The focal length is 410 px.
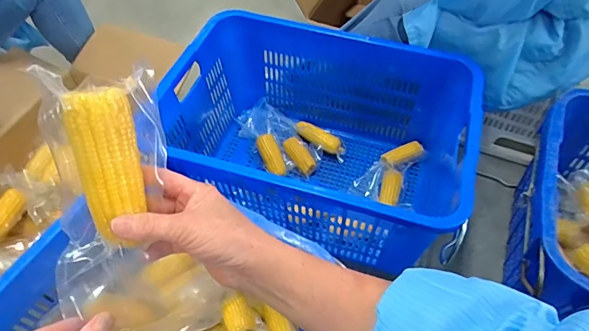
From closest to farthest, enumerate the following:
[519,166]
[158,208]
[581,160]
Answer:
1. [158,208]
2. [581,160]
3. [519,166]

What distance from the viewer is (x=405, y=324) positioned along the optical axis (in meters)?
0.302

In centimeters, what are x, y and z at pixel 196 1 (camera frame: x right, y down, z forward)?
(-36.3, -60.5, 152.3)

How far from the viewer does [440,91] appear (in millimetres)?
909

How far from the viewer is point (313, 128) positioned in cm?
104.1

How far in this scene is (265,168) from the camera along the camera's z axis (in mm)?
1055

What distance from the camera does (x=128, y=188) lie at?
12.81 inches

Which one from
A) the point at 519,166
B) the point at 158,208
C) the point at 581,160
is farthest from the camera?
the point at 519,166

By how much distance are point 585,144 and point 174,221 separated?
93.9 centimetres

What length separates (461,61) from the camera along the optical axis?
2.687 ft

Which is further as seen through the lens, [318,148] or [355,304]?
[318,148]

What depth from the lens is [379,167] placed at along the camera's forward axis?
1032 mm

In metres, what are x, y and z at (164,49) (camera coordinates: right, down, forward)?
(-0.339, -0.304, 1.084)

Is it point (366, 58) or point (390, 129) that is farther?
point (390, 129)

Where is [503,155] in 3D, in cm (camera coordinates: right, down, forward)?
(56.4, -2.7, 108.6)

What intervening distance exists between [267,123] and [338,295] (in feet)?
2.532

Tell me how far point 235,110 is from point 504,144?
728mm

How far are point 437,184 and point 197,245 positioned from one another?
29.68 inches

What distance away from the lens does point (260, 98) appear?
3.607 feet

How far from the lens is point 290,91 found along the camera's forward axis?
1.067 meters

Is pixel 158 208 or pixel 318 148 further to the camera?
pixel 318 148

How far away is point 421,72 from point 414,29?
10.0 centimetres

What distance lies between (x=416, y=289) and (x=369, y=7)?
73.3 centimetres
